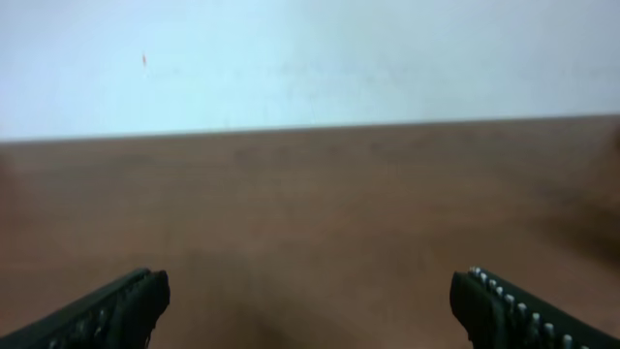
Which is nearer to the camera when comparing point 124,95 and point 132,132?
point 124,95

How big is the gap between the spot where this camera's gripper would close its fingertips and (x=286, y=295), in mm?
334

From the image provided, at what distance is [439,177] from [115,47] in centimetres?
67.4

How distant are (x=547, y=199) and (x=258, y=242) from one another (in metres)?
0.53

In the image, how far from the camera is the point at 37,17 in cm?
55.4

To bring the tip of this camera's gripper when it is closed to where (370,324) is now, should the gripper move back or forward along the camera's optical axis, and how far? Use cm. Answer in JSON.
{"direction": "forward", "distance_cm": 28.3}

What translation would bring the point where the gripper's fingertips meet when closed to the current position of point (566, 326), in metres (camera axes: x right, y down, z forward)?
(0.052, -0.003, -0.032)

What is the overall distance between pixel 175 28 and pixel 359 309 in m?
0.58

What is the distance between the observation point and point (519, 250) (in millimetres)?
477

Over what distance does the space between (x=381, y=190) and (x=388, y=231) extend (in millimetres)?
102

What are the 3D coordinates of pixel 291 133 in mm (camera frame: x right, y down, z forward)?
(-50, -97, 734)

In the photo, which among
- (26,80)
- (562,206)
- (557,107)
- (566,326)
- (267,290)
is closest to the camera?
(566,326)

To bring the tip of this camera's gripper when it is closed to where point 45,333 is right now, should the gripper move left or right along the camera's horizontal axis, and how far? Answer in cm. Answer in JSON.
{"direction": "left", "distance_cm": 5.0}

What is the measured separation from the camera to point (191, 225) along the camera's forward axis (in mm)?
495

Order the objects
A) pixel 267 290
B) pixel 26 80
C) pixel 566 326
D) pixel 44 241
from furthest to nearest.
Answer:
pixel 26 80
pixel 44 241
pixel 267 290
pixel 566 326

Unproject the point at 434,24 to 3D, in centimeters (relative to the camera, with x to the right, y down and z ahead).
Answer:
(26.1, -32.1, 66.8)

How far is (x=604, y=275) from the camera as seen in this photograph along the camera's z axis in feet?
1.46

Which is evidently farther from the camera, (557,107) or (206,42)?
(557,107)

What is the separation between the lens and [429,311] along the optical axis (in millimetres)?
393

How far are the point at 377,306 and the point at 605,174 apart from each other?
0.60 m

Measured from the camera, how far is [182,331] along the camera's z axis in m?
0.36

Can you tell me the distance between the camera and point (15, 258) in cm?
43.7

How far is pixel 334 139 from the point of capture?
0.72 metres

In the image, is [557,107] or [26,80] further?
[557,107]

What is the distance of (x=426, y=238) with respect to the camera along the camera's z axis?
1.603 ft

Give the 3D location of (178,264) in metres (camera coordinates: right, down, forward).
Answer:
(-0.187, 0.124, 0.437)

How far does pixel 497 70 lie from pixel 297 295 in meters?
0.71
